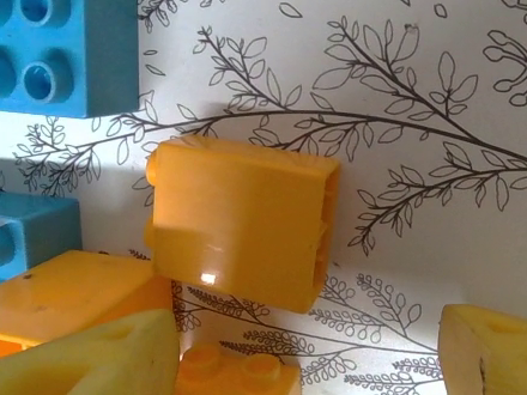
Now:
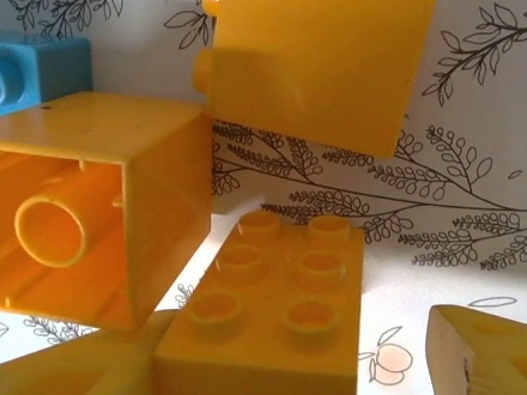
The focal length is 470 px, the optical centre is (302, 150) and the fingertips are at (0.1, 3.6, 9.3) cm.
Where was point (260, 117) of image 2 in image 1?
[194, 277]
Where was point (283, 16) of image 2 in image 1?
[204, 193]
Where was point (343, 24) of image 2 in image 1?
[251, 199]
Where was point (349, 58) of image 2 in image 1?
[259, 227]
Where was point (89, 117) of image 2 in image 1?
[52, 290]
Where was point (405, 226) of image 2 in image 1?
[349, 367]
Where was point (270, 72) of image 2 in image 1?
[198, 240]
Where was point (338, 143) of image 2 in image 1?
[260, 299]
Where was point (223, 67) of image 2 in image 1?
[161, 238]
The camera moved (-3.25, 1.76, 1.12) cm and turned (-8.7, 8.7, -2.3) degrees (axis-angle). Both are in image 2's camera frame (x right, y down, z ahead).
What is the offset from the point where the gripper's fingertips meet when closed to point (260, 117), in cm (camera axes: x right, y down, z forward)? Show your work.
Match in image 1: (194, 277)
Lens distortion: small
Without the rotation = (194, 277) rotated by (8.7, -8.7, 2.3) degrees = (116, 201)
Parallax in x = 116 − 260 = -144 px
Pixels from centre = 116 − 302 = -186 px
Depth = (focal length × move right − pixels from centre × move ahead) ÷ parallax = (470 × (-3.25) − (-186) × 1.12) ÷ (-144) = (-1527.5 − (-208.32)) ÷ (-144) = -1319.18 ÷ (-144) = 9.2 cm
Right of the camera = (x − centre x) × depth ÷ focal length = (260 − 302) × 9.2 ÷ 470 = -0.8 cm
Down from the camera = (y − centre y) × depth ÷ focal length = (117 − 150) × 9.2 ÷ 470 = -0.6 cm
Offset = (right, down, depth) − fingertips = (-0.8, -0.6, 9.2) − (0.1, 3.6, 9.3) = (-0.9, -4.2, -0.1) cm
Would the fingertips close on that exact spot? no
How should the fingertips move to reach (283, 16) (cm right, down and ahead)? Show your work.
Match in image 1: (204, 193)
Lens distortion: small
Without the rotation = (204, 193) rotated by (8.7, -8.7, 2.3) degrees = (126, 116)
Parallax in x = 126 − 283 = -157 px
Pixels from centre = 126 − 302 = -176 px
Depth = (focal length × move right − pixels from centre × move ahead) ÷ parallax = (470 × (-3.25) − (-176) × 1.12) ÷ (-157) = (-1527.5 − (-197.12)) ÷ (-157) = -1330.38 ÷ (-157) = 8.5 cm
Right of the camera = (x − centre x) × depth ÷ focal length = (283 − 302) × 8.5 ÷ 470 = -0.3 cm
Down from the camera = (y − centre y) × depth ÷ focal length = (16 − 150) × 8.5 ÷ 470 = -2.4 cm
Offset = (right, down, depth) − fingertips = (-0.3, -2.4, 8.5) − (0.1, 3.6, 9.3) = (-0.4, -6.0, -0.8) cm
Would the fingertips close on that exact spot? no
